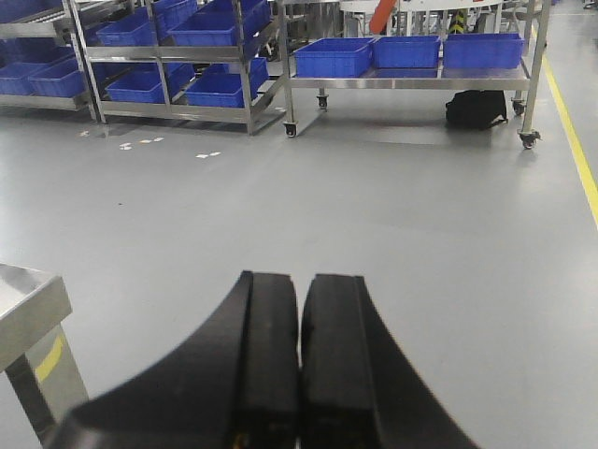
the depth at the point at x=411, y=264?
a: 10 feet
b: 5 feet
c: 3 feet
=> b
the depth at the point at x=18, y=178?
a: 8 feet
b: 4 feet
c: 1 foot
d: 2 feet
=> a
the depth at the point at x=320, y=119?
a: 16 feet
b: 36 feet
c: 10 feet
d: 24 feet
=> c
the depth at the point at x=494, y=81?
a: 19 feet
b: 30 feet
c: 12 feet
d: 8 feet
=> d
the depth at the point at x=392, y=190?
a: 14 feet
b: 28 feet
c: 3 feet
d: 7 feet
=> d
